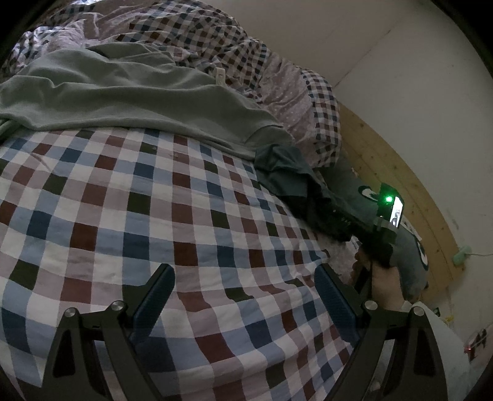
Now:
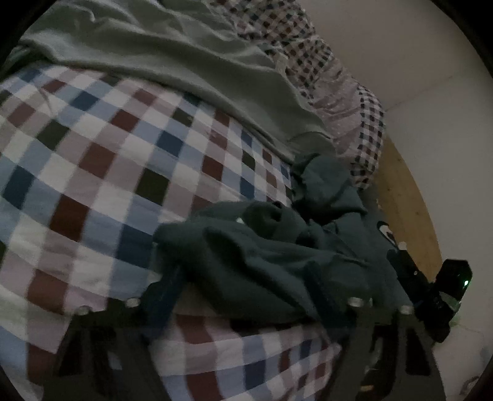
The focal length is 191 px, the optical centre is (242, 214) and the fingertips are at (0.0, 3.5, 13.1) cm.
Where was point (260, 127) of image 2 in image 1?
[215, 138]
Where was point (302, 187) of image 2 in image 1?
[267, 177]
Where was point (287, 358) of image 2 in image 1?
[291, 319]
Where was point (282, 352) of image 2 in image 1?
[282, 313]
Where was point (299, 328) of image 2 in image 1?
[296, 290]
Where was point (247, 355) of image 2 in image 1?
[246, 317]
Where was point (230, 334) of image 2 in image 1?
[225, 301]
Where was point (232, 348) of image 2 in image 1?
[230, 312]
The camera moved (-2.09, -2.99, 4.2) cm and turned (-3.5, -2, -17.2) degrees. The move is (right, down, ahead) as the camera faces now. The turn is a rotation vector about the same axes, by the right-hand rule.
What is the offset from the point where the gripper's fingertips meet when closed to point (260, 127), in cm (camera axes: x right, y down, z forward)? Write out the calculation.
Match in image 1: (215, 138)
Lens distortion: too large to triangulate
Estimated depth: about 29.1 cm
Right of the camera: about 3.0 cm
Down from the camera: about -14.3 cm
From the fingertips = (right, down, depth) - fingertips = (3.0, -14.3, 29.1) - (0.0, 3.5, 13.1) = (3.0, -17.8, 16.0) cm
If I closed now, would that point be between the fingertips? no
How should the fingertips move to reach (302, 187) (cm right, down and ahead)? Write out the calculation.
Match in image 1: (267, 177)
Lens distortion: too large to triangulate
Estimated depth: about 32.7 cm
Right of the camera: about 10.7 cm
Down from the camera: about -4.8 cm
From the fingertips = (right, down, depth) - fingertips = (10.7, -4.8, 32.7) - (0.0, 3.5, 13.1) = (10.7, -8.3, 19.6) cm
If I closed now, would that point be between the fingertips? no
